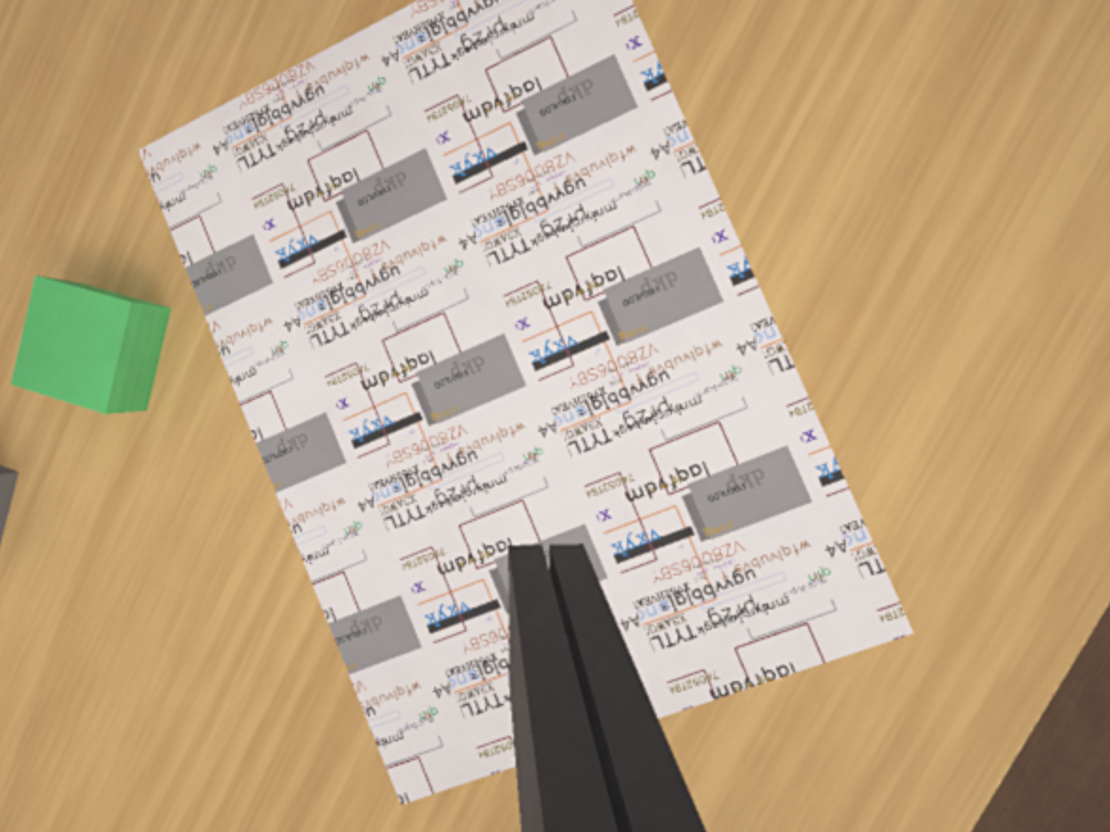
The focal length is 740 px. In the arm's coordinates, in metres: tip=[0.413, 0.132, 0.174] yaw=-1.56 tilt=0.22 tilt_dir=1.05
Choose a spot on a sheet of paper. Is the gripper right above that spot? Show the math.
Sheet of paper: pixel (514, 359)
Spot straight below the gripper: (590, 469)
Offset right in the image ≈ -0.030 m
Offset up in the image ≈ 0.043 m
Image right, in the arm's axes = (cos(yaw), sin(yaw)) = (cos(-1.56), sin(-1.56)) = (0.011, -1.000)
Image up, in the arm's axes = (-sin(yaw), cos(yaw)) = (1.000, 0.011)
Move = offset right · image right + offset up · image up = -0.030 · (0.011, -1.000) + 0.043 · (1.000, 0.011) = (0.043, 0.030) m
Goal = tip + move = (0.413, 0.132) + (0.043, 0.030) = (0.456, 0.162) m
Length of the move = √(0.043² + 0.030²) = 0.052 m
Lined up (within 0.02 m)? 0.052 ≥ 0.02, so no
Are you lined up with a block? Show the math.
Block: pixel (89, 346)
Spot straight below the gripper: (590, 469)
Offset right in the image ≈ -0.196 m
Offset up in the image ≈ 0.052 m
Image right, in the arm's axes = (cos(yaw), sin(yaw)) = (cos(-1.56), sin(-1.56)) = (0.011, -1.000)
Image up, in the arm's axes = (-sin(yaw), cos(yaw)) = (1.000, 0.011)
Move = offset right · image right + offset up · image up = -0.196 · (0.011, -1.000) + 0.052 · (1.000, 0.011) = (0.050, 0.197) m
Goal = tip + move = (0.413, 0.132) + (0.050, 0.197) = (0.463, 0.329) m
Length of the move = √(0.050² + 0.197²) = 0.203 m
Lined up (within 0.02 m)? 0.203 ≥ 0.02, so no
